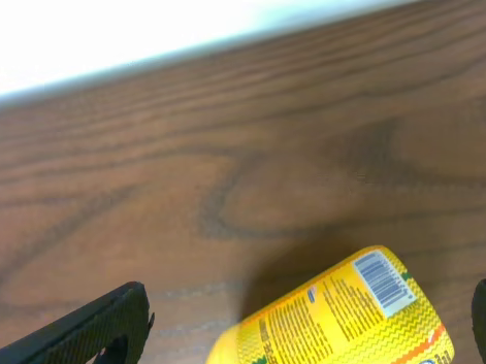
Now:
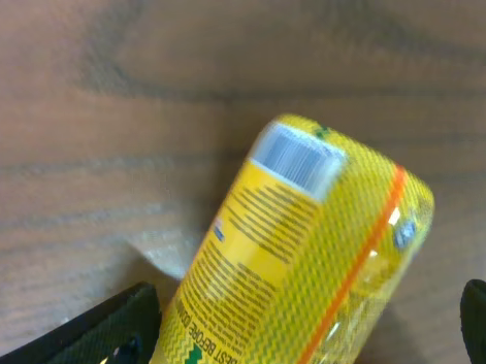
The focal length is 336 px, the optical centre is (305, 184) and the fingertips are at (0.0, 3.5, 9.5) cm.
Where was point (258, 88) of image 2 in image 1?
[315, 224]
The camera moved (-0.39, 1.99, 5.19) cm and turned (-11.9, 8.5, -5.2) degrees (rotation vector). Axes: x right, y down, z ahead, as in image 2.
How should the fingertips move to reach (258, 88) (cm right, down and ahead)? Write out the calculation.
Same point in image 1: (315, 224)
Lens distortion: small
With the camera's turn undone = (315, 224) rotated by (11.9, -8.5, 5.2) degrees = (264, 152)
Shift in y = 152 - 88 = 64 px
Pixels from centre = 152 - 184 = -32 px
Depth = (focal length * move down - pixels from centre * move ahead) / shift = (336 * 1.99 - (-32) * 5.19) / 64 = (668.64 - (-166.08)) / 64 = 834.72 / 64 = 13.0 cm
Right of the camera = (x - centre x) * depth / focal length = (258 - 305) * 13.0 / 336 = -1.8 cm
Down from the camera = (y - centre y) * depth / focal length = (88 - 184) * 13.0 / 336 = -3.7 cm
Offset = (right, down, depth) - fingertips = (-1.8, -3.7, 13.0) - (0.0, 3.5, 9.5) = (-1.8, -7.2, 3.5) cm
Would the fingertips close on that exact spot? no
